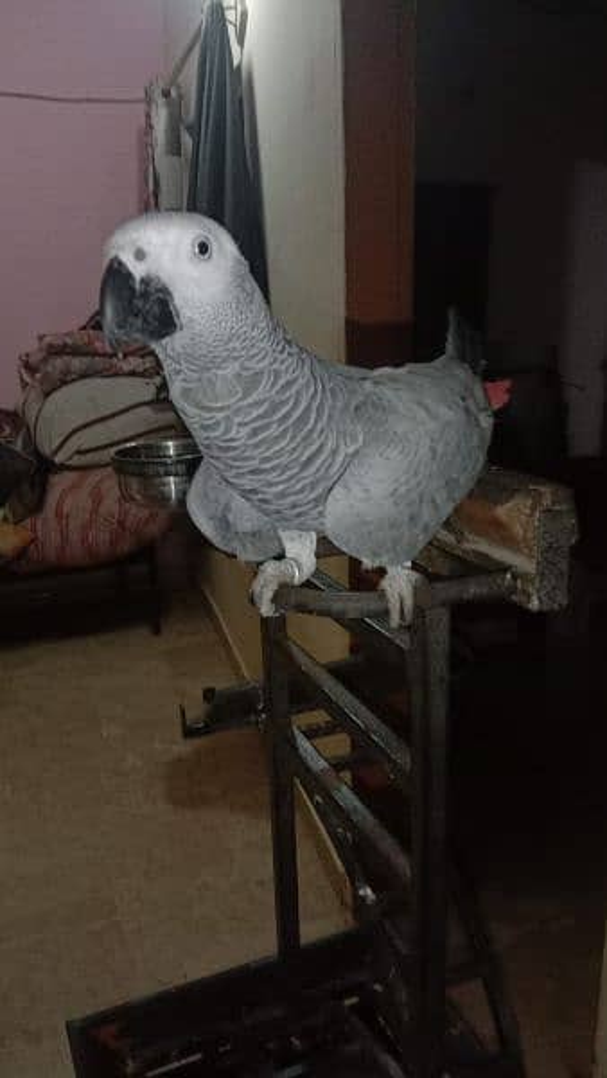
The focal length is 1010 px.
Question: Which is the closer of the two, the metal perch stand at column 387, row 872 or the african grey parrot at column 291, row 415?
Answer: african grey parrot

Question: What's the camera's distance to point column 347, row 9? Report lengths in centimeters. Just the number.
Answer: 71.6

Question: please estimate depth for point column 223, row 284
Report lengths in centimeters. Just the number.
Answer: 45.0

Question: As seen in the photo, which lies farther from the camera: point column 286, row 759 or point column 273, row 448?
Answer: point column 286, row 759

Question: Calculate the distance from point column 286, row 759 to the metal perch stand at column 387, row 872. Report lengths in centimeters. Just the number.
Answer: 10.3

